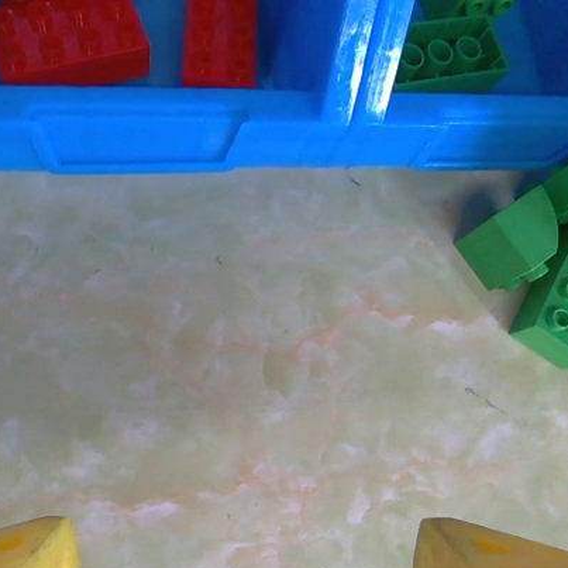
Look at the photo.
<question>If the robot pushed the green brick at [564, 317] sideways toward the small red plastic brick at [75, 42], would it push to the right or left, as seen by the camera?</question>
<answer>left</answer>
<question>Would moving the gripper leftward in the image take it from the green brick at [564, 317] toward the small red plastic brick at [75, 42]?</question>
<answer>yes</answer>
